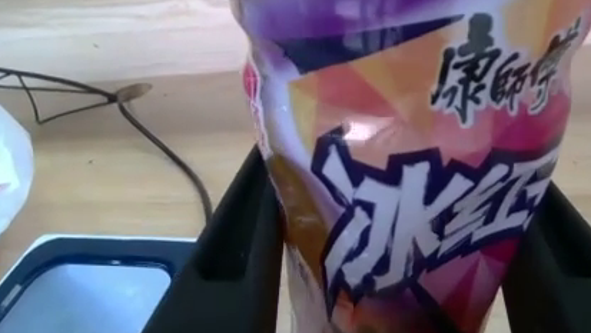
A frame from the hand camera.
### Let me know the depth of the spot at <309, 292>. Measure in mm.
About 98 millimetres.

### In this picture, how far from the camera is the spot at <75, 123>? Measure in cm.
About 50.8 centimetres.

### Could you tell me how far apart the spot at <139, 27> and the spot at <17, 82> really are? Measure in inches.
About 6.8 inches.

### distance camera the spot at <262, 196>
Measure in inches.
About 4.0 inches.

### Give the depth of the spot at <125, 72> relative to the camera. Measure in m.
About 0.589 metres.

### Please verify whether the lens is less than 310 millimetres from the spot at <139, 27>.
No.

